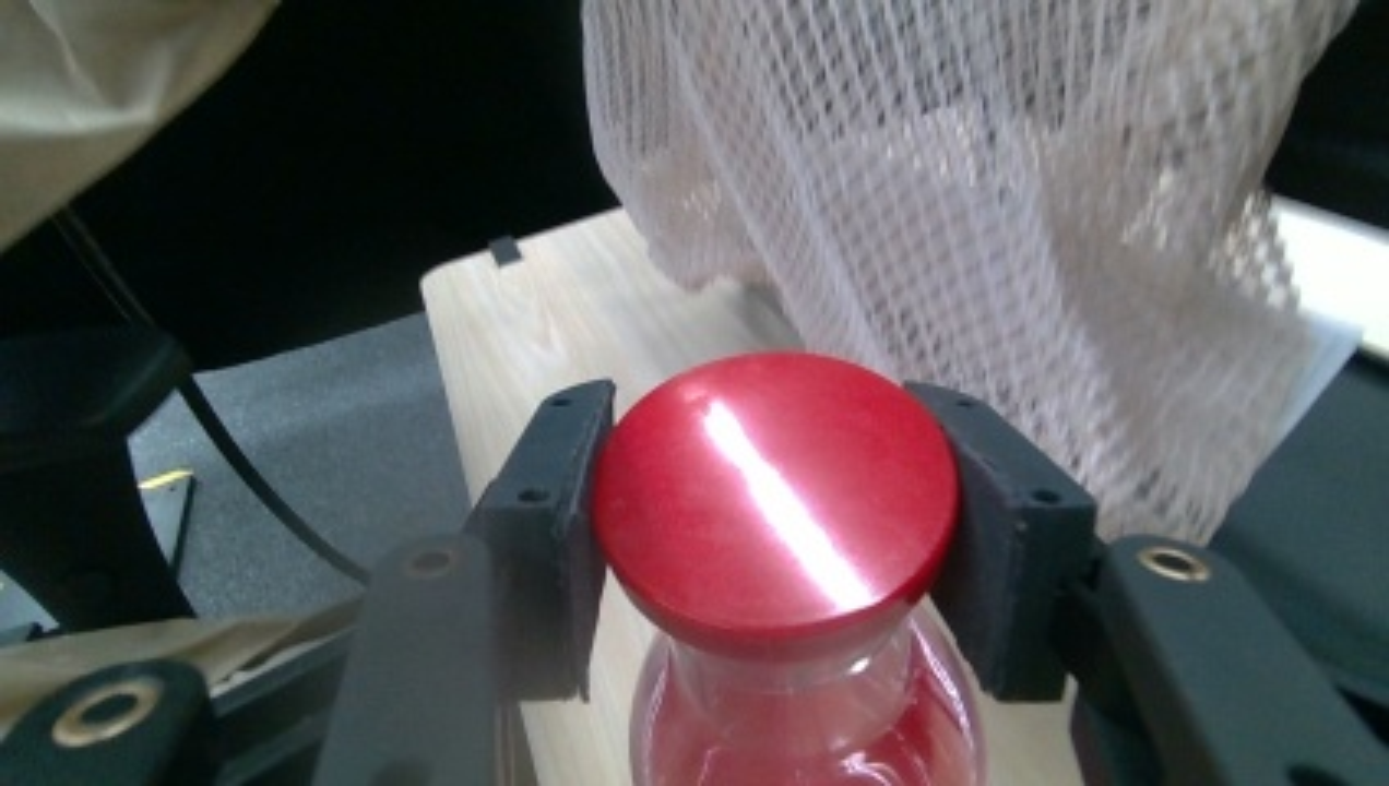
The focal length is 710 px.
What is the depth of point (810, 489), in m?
0.081
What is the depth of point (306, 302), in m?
1.366
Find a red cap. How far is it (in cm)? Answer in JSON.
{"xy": [778, 492], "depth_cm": 8.1}
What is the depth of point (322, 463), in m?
1.456
